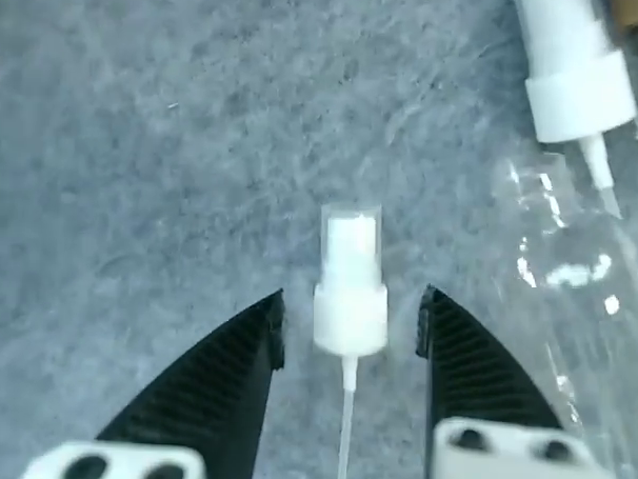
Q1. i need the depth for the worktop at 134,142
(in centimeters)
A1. 14.5 cm

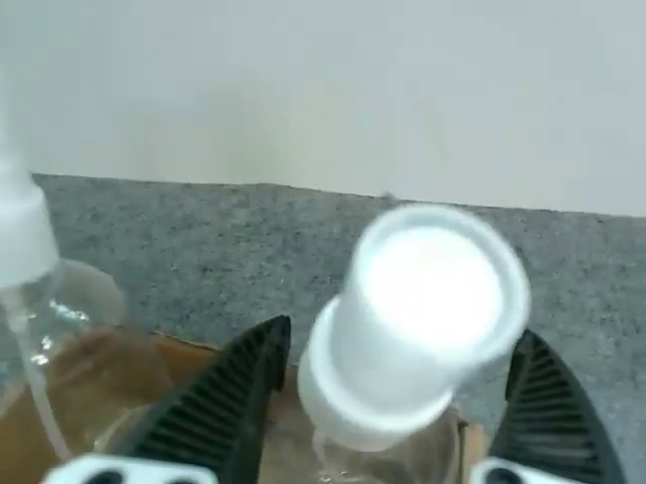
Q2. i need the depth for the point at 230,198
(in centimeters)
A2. 28.1 cm

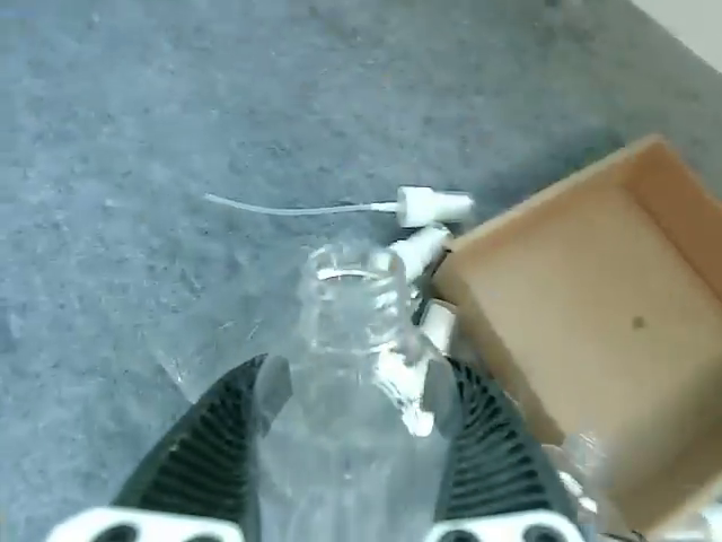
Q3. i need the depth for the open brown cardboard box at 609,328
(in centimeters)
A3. 28.3 cm

